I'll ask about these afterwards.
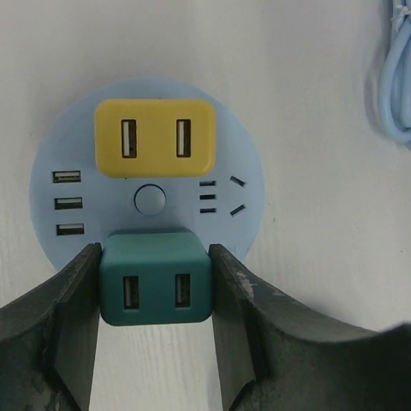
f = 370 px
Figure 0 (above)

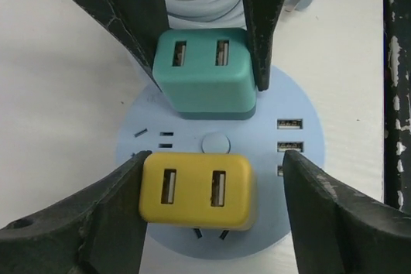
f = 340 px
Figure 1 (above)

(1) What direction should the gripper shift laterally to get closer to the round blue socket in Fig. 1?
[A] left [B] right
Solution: B
